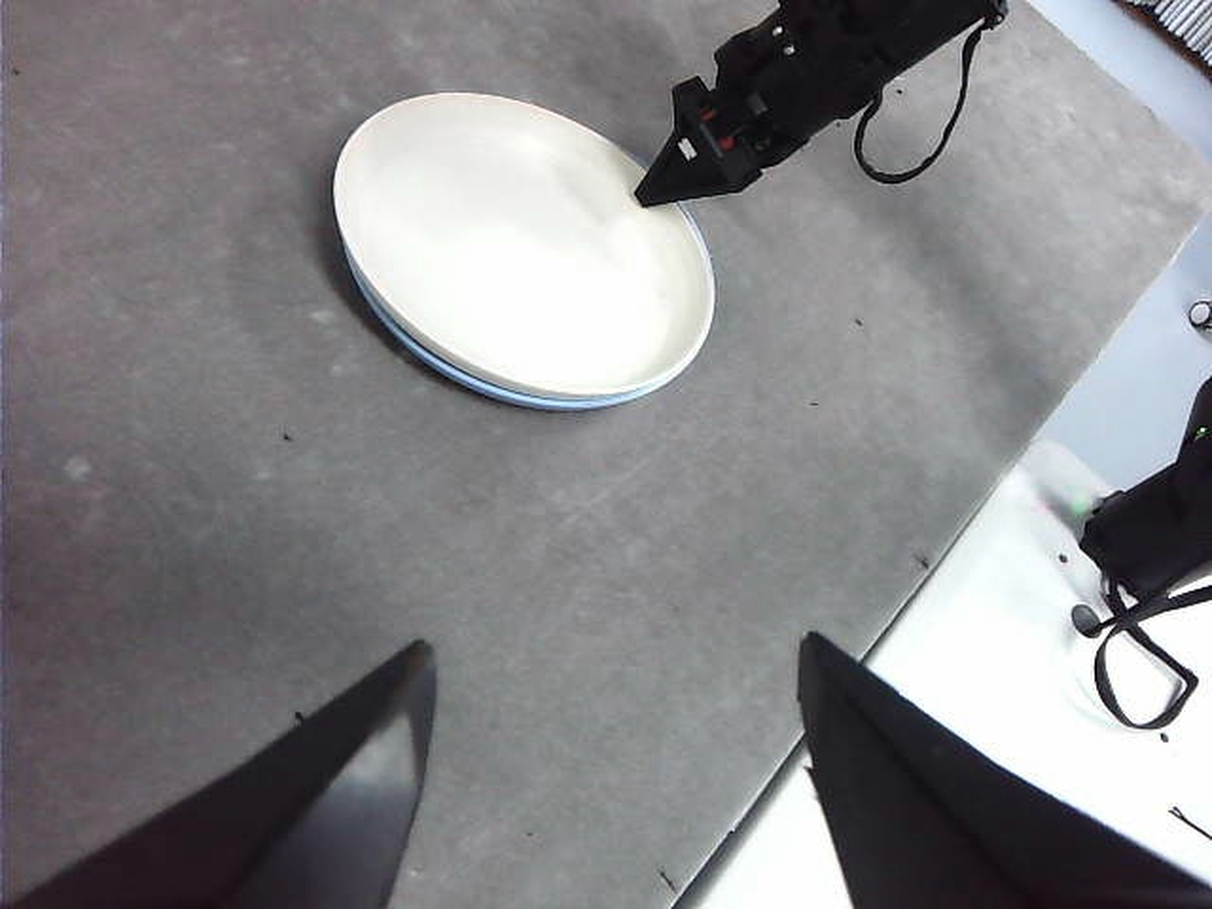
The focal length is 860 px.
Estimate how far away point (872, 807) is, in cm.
9.4
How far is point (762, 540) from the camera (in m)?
0.443
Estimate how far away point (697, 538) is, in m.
0.431
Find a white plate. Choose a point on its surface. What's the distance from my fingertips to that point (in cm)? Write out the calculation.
Where the fingertips would meet: at (627, 662), depth ~ 12.3 cm
White plate: at (514, 247), depth ~ 47.4 cm
Forward = object depth - fingertip depth = 47.4 - 12.3 = 35.1 cm
Right of the fingertips ~ -5.9 cm
Down from the fingertips ~ -14.5 cm
Distance = sqrt(forward**2 + right**2 + down**2) = sqrt(35.1**2 + (-5.9)**2 + (-14.5)**2) = 38.4 cm
